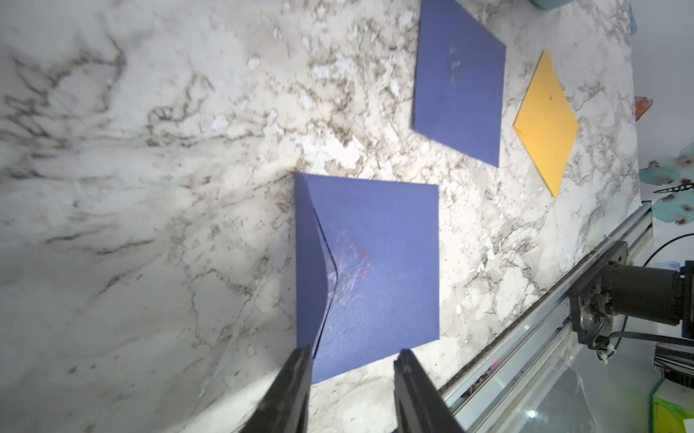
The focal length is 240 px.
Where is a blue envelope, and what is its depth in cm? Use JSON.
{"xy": [367, 224], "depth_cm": 15.1}
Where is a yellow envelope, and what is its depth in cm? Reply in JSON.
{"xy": [545, 123], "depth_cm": 27.1}
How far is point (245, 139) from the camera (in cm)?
11.7
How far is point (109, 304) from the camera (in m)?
0.093
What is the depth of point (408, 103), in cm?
17.0
